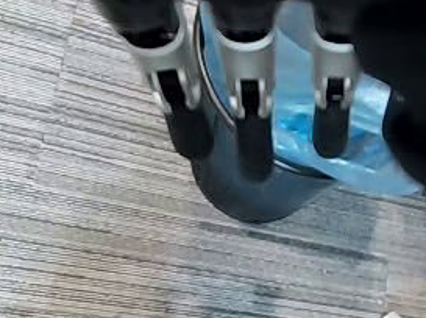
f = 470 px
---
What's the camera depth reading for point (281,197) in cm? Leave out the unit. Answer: 50.4
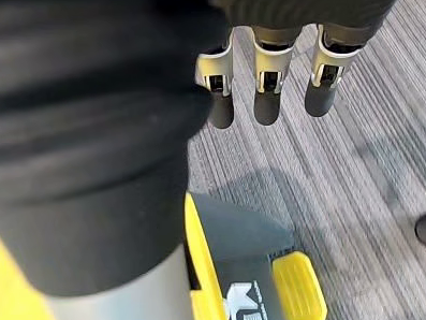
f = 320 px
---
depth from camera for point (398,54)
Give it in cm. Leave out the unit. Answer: 55.8
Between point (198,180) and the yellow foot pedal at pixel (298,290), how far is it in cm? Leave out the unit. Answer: 32.3
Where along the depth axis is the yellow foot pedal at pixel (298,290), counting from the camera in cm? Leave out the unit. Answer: 55.0
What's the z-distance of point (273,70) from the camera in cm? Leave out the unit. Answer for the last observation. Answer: 14.0
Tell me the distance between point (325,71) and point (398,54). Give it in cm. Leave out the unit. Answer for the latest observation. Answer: 53.6
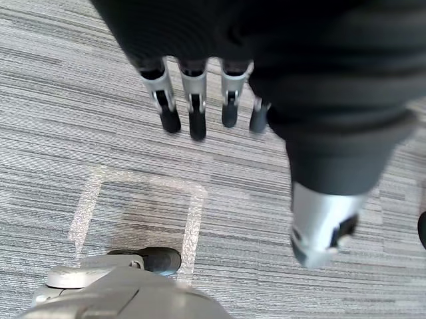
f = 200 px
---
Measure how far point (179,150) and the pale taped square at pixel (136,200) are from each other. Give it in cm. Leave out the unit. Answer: 18.3
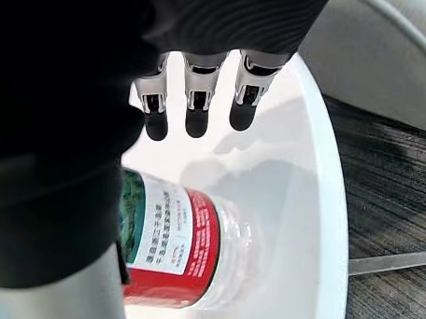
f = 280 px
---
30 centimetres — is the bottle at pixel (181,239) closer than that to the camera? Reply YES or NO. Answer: YES.
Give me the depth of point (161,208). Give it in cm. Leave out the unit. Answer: 13.1
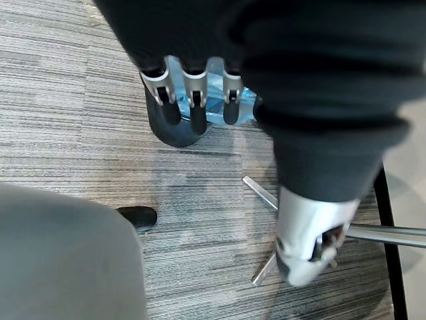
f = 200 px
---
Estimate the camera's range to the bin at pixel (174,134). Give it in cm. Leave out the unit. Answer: 51.5
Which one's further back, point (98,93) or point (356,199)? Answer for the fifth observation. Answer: point (98,93)
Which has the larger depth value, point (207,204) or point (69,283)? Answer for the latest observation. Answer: point (207,204)
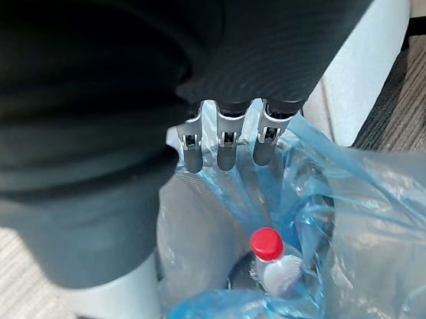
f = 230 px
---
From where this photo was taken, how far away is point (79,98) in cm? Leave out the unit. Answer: 4.4
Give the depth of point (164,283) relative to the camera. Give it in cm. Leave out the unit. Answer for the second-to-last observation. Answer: 52.4
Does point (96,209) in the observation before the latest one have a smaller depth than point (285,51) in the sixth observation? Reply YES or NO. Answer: NO.
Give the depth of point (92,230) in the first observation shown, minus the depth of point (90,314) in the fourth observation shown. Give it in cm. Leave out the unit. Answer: 50.5
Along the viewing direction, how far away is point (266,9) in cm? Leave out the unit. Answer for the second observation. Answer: 7.1
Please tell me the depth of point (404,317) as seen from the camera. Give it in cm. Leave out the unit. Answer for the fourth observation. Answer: 55.5
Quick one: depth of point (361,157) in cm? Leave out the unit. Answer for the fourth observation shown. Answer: 68.9
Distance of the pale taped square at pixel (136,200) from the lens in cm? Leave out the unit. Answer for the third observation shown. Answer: 54.4
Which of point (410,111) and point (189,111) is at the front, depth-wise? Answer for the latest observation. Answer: point (189,111)
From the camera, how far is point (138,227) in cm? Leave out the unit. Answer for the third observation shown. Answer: 53.1
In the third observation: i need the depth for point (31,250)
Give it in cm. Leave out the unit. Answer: 46.8
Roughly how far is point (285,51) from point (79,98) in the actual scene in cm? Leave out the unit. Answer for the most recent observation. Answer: 5.1
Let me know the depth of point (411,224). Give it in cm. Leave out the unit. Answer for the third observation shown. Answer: 75.5
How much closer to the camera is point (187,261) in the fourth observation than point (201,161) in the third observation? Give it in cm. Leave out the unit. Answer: 47.3
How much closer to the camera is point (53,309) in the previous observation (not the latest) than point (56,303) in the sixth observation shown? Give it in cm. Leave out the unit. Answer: 41.8
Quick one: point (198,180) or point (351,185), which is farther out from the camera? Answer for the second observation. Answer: point (198,180)
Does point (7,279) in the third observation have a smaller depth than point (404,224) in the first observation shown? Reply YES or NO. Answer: YES.
